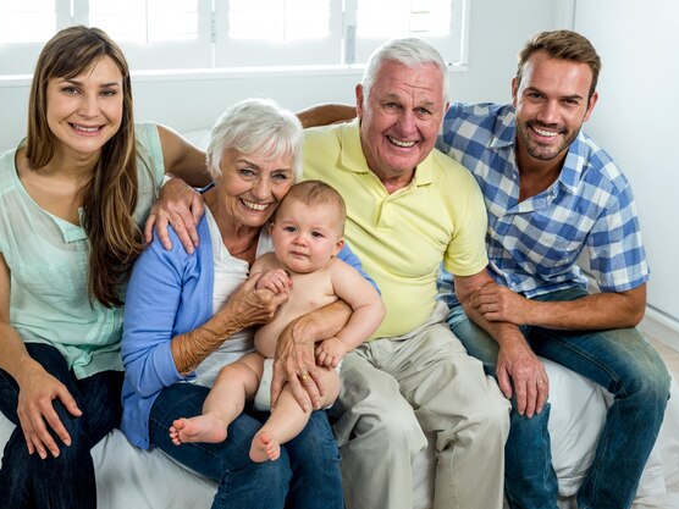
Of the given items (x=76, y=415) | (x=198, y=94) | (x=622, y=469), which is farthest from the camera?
(x=198, y=94)

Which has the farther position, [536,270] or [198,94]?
[198,94]

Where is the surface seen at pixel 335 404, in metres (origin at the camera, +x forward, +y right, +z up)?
(2.08, -0.01, -0.30)

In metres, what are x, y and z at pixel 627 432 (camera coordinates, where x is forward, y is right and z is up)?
(2.18, 0.61, -0.38)

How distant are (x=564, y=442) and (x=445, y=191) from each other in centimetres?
60

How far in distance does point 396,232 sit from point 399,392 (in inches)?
13.8

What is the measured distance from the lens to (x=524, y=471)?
2.09 metres

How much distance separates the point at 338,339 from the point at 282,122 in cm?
43

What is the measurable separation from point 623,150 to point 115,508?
2390 mm

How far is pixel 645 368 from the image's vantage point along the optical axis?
2.18m

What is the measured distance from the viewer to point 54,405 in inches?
72.0

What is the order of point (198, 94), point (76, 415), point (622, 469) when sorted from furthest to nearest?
point (198, 94), point (622, 469), point (76, 415)

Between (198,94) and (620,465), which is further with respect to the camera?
(198,94)

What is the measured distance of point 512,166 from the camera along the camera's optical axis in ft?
7.67

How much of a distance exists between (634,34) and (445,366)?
1928 mm

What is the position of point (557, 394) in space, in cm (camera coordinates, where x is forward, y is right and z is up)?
(223, 47, -30)

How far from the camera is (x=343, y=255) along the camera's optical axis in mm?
2100

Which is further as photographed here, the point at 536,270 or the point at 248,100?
the point at 536,270

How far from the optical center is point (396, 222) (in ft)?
7.31

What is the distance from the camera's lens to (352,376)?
2082mm

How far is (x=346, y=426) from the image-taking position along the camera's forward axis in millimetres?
2023

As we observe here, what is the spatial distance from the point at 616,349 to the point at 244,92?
6.31ft

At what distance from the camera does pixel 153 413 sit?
6.30 feet
